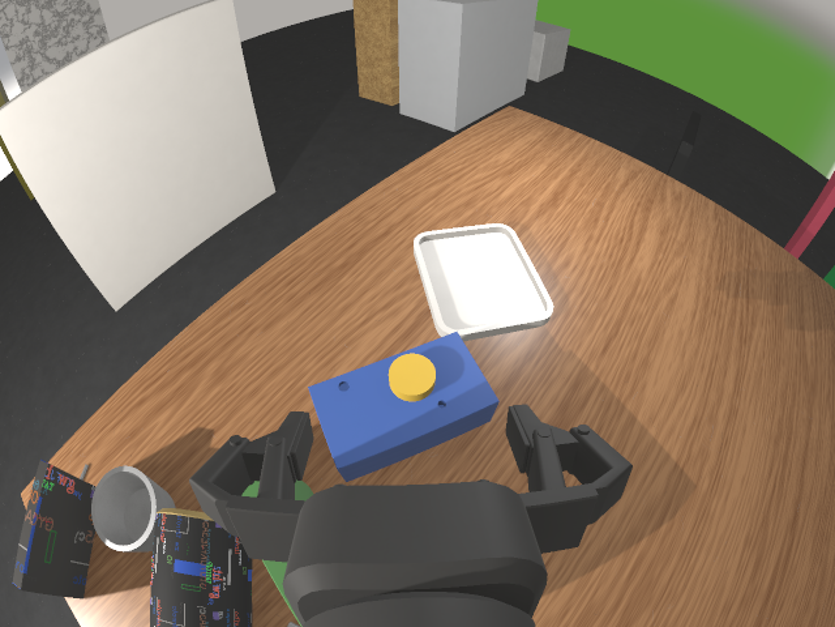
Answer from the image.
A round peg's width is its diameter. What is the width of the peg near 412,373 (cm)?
4
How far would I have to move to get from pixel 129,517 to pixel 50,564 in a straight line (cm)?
9
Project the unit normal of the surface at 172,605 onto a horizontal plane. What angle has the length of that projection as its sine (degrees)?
2
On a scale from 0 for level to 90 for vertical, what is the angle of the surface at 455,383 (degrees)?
0
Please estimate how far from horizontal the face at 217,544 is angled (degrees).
43
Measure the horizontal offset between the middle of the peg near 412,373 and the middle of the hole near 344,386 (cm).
5
